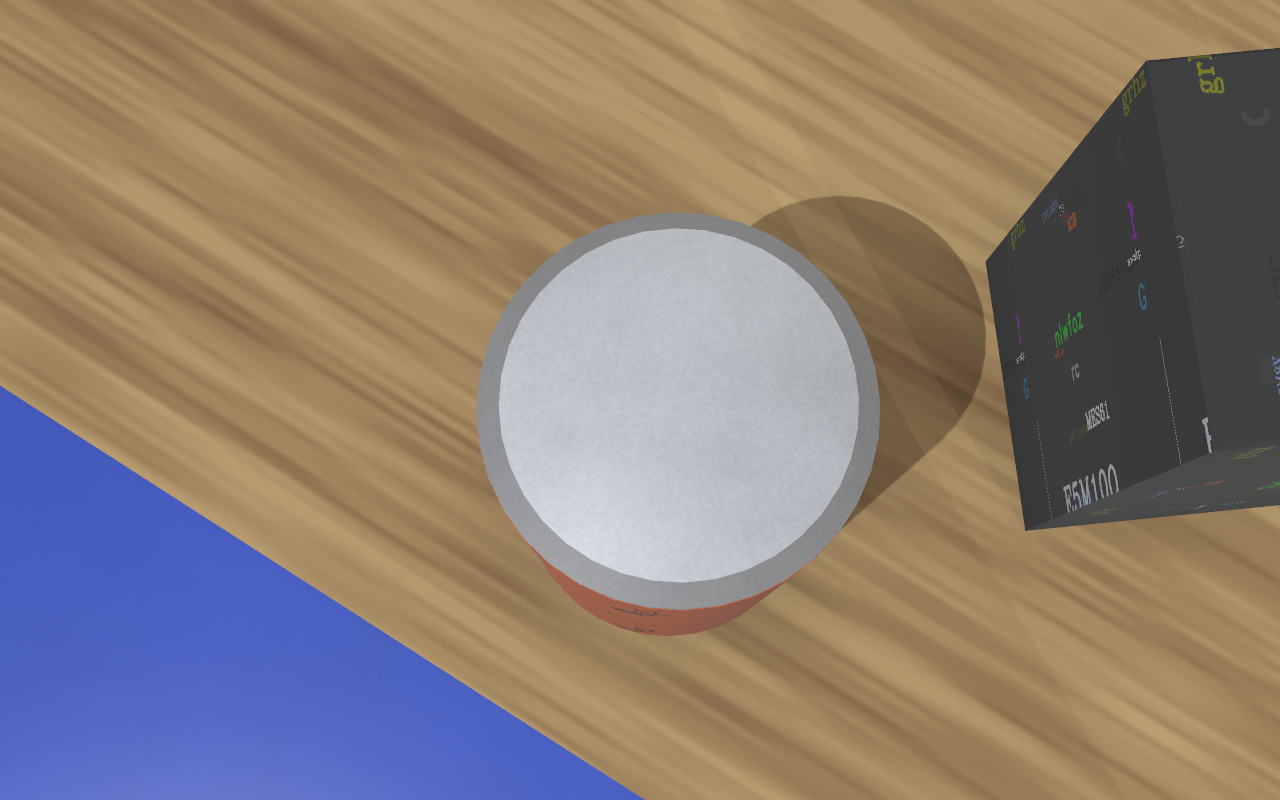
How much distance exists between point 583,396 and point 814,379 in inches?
1.47

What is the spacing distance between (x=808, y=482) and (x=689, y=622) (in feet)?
0.194

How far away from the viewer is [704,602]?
0.807 ft

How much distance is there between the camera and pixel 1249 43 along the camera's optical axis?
0.390m

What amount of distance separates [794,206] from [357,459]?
12.3 cm

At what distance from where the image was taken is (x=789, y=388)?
249 mm

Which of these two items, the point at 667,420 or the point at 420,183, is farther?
the point at 420,183

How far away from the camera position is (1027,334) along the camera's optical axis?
0.347m

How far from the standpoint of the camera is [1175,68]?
0.257 m

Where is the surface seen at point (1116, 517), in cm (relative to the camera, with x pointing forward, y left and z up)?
(35.5, -10.9, -2.7)

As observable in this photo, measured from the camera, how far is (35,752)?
35.8 cm

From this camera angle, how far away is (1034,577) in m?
0.365

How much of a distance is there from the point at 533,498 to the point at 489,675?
0.414ft

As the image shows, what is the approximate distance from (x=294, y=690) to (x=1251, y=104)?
0.240 m

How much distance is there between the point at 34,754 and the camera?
0.358 metres

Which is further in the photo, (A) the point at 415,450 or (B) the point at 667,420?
(A) the point at 415,450

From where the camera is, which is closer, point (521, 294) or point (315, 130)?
point (521, 294)

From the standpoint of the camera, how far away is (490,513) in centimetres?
36.8

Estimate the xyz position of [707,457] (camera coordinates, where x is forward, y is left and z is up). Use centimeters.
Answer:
(24.7, -1.1, -0.9)

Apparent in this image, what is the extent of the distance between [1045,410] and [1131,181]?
0.260ft

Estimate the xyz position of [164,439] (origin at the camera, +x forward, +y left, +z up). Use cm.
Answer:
(37.1, 11.4, -0.9)
